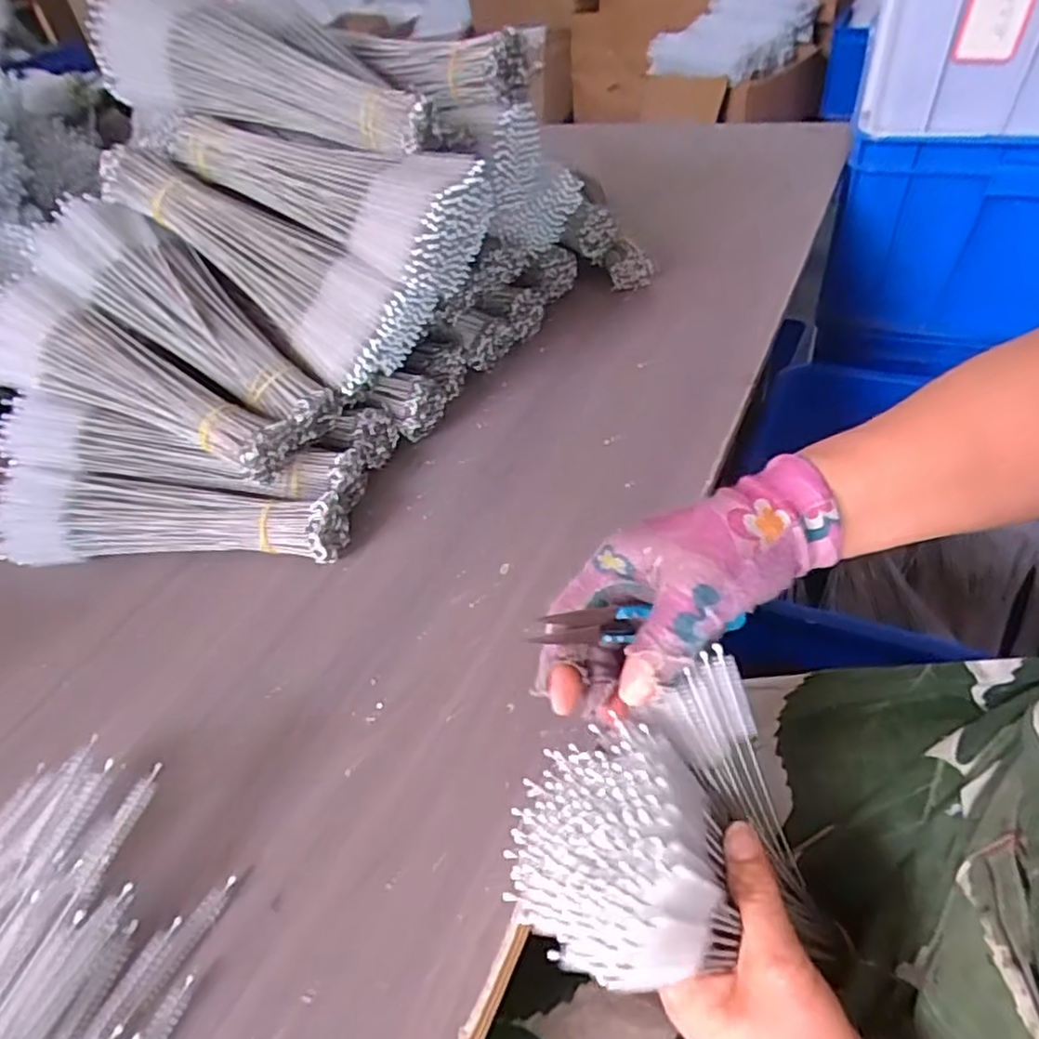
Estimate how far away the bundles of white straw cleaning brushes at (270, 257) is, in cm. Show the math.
Endpoints: (101, 191), (486, 203)
Actual size ≈ 28.9 cm
Size in the image = √((486 - 101)² + (203 - 191)²) = 385 px
Focal length ≈ 670 px
Depth = focal length × actual size / size in the image = 670 × 28.9 / 385 = 50.3 cm
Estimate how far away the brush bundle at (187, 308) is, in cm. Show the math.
Endpoints: (44, 224), (337, 416)
Actual size ≈ 25.5 cm
Size in the image = √((337 - 44)² + (416 - 224)²) = 350 px
Depth = focal length × actual size / size in the image = 670 × 25.5 / 350 = 48.8 cm
